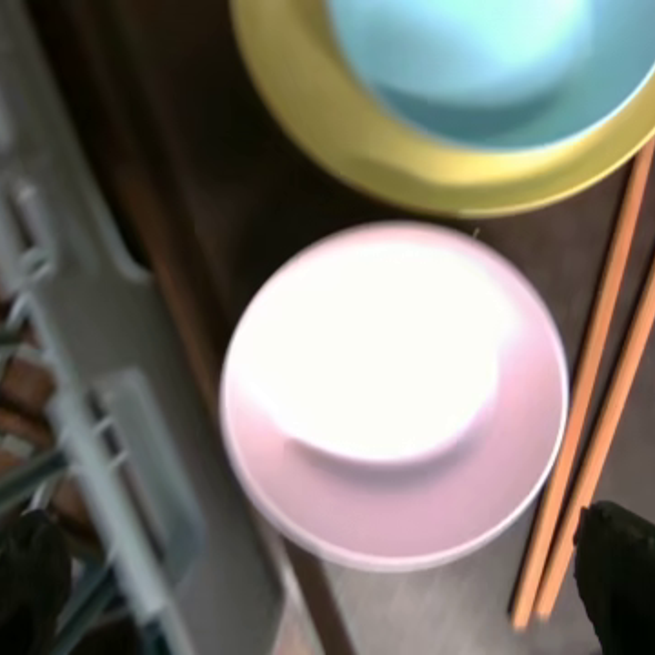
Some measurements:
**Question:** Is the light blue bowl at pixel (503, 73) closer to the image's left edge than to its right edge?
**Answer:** no

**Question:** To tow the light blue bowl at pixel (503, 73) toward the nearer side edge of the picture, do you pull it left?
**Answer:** no

